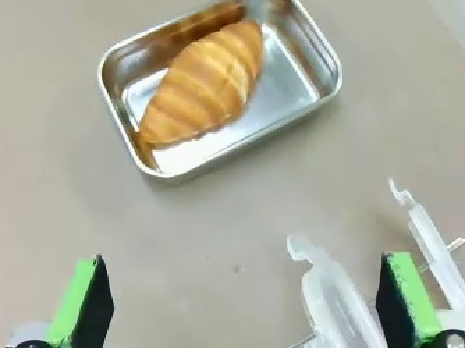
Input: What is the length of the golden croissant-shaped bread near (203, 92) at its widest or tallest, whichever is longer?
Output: 11.3 centimetres.
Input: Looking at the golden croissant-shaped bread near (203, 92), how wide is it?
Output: 7.2 centimetres.
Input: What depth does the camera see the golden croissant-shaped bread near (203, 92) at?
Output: 41.8 centimetres.
